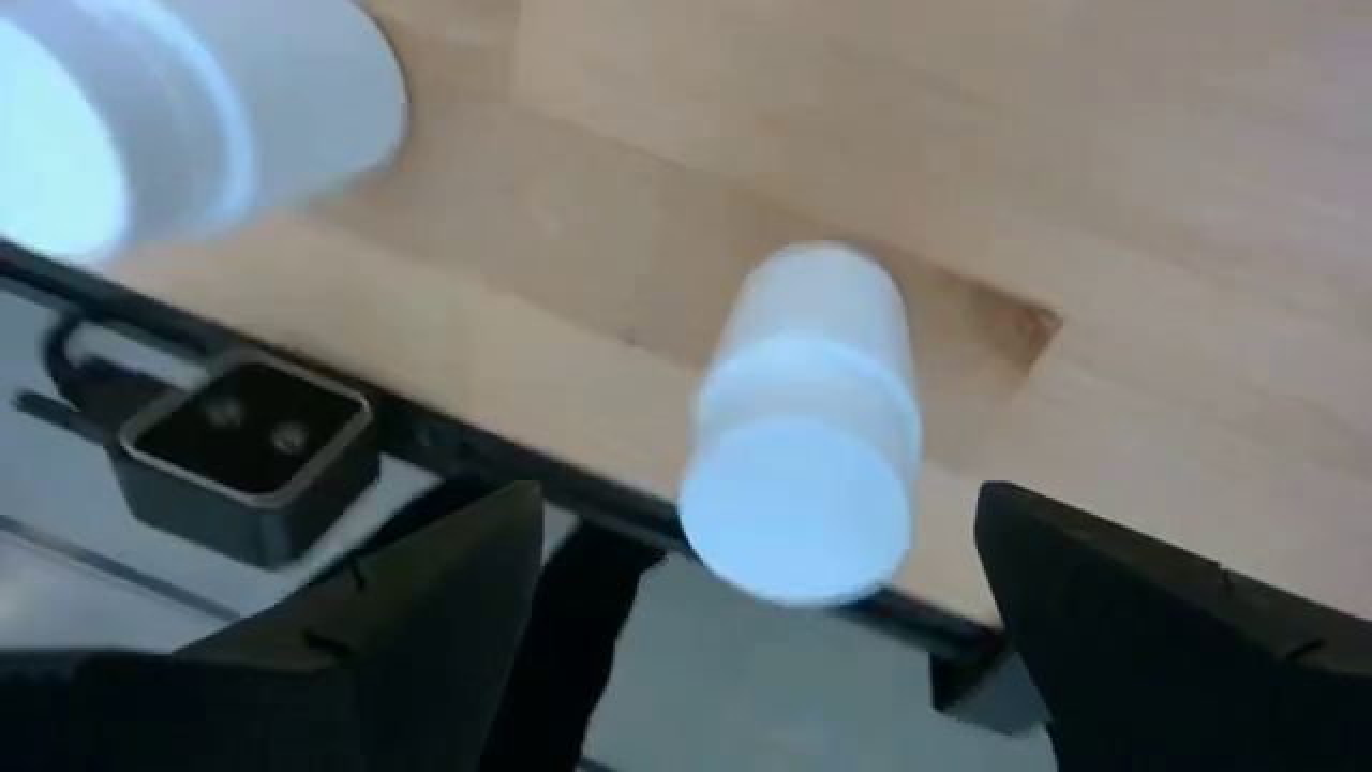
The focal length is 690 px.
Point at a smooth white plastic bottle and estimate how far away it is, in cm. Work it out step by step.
Location: (798, 485)
Opposite edges: (695, 411), (921, 435)
Size in the image = √((921 - 695)² + (435 - 411)²) = 227 px
Physical size ≈ 3.8 cm
Depth = focal length · physical size / size in the image = 690 · 3.8 / 227 = 11.6 cm
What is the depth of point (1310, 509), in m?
0.165
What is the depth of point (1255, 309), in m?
0.144
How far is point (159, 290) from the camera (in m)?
0.208
